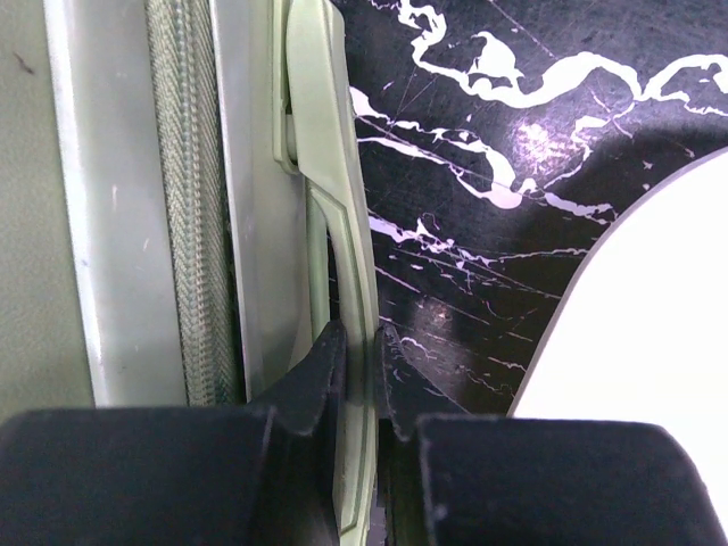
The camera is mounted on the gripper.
closer to camera (the surface at x=578, y=217 vs the surface at x=245, y=286) - The surface at x=245, y=286.
d(the surface at x=184, y=150, the surface at x=94, y=43) - 2.6 centimetres.
farthest of the surface at x=322, y=218 and the surface at x=184, y=150 - The surface at x=322, y=218.
depth at the surface at x=94, y=43 - 9.0 centimetres.
d(the surface at x=322, y=218, the surface at x=578, y=217) - 10.7 centimetres.
